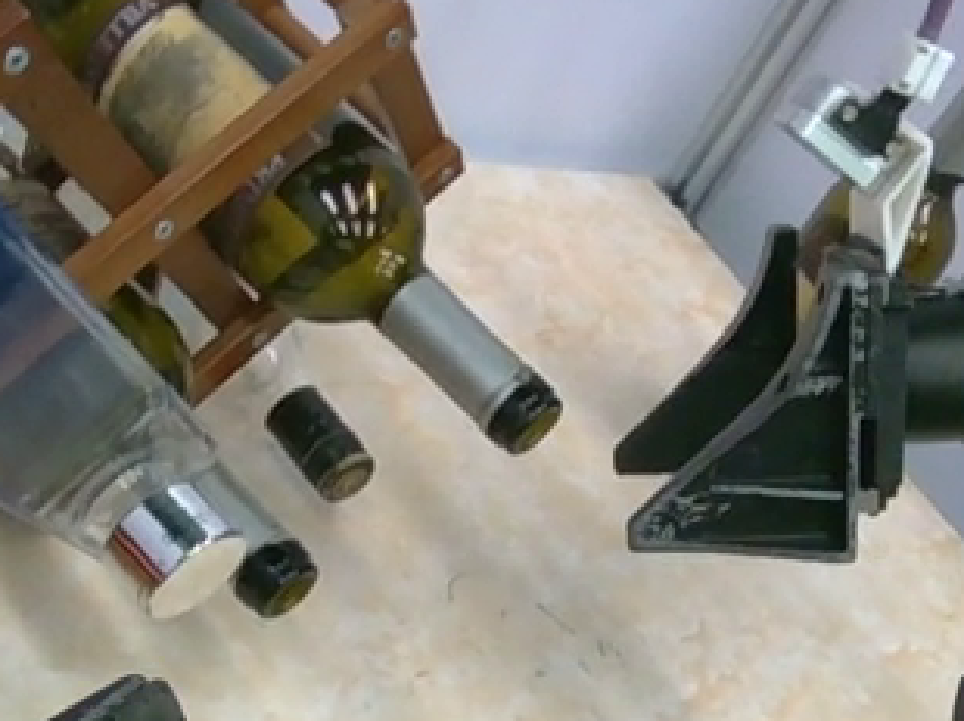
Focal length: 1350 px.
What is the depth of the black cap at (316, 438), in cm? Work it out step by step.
Physical size ≈ 5.3 cm
Endpoints: (283, 399), (359, 489)
Apparent size = √((359 - 283)² + (489 - 399)²) = 118 px
Distance = focal length · physical size / apparent size = 1350 · 5.3 / 118 = 60.6 cm
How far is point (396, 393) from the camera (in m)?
0.716
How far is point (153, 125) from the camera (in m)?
0.492
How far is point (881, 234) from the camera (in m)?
0.482
